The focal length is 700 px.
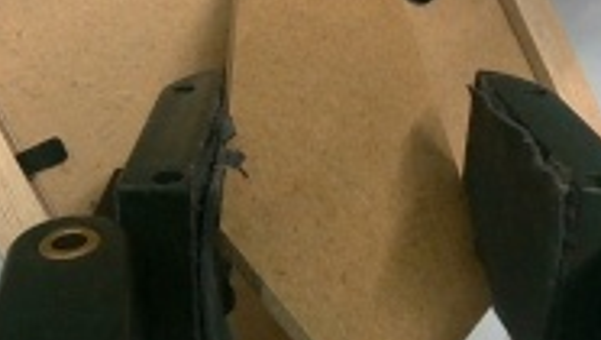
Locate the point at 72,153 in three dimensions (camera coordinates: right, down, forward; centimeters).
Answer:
(-3.4, -0.3, 10.4)

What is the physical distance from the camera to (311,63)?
0.333ft

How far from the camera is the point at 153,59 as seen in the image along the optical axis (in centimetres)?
10.9

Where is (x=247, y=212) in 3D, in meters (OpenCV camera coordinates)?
(-0.006, 0.005, 0.081)

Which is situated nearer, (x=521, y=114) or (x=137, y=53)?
(x=521, y=114)

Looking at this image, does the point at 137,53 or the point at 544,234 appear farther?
the point at 137,53

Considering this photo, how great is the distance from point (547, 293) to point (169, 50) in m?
0.07

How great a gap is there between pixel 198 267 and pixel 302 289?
0.041ft

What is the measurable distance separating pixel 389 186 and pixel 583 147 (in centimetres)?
2.5

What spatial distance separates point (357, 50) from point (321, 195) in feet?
0.10

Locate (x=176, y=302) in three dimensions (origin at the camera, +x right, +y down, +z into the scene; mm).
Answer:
(-12, 13, 70)

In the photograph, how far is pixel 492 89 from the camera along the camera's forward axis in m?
0.09

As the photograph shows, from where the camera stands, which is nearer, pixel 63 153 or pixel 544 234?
pixel 544 234

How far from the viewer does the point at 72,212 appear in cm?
10.2

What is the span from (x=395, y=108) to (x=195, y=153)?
38 millimetres

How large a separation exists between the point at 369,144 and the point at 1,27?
0.184 feet

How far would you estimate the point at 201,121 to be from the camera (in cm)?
8.2

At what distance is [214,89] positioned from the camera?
3.53 inches

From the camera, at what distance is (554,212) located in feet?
0.24

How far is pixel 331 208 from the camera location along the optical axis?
0.09 meters

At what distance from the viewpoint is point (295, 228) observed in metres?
0.08
